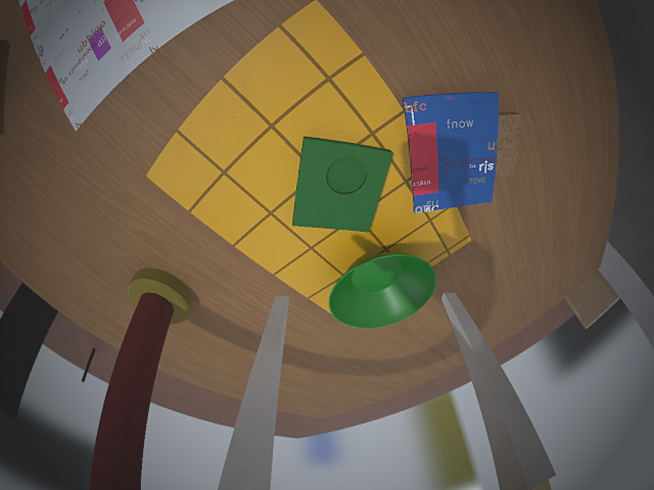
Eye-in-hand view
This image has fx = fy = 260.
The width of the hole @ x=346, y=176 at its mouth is 35 mm.
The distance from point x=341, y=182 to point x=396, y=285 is 158 mm.
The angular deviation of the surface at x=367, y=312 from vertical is 41°.
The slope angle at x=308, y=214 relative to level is 0°.
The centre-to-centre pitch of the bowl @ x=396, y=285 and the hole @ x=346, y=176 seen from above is 135 mm.
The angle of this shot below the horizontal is 51°.
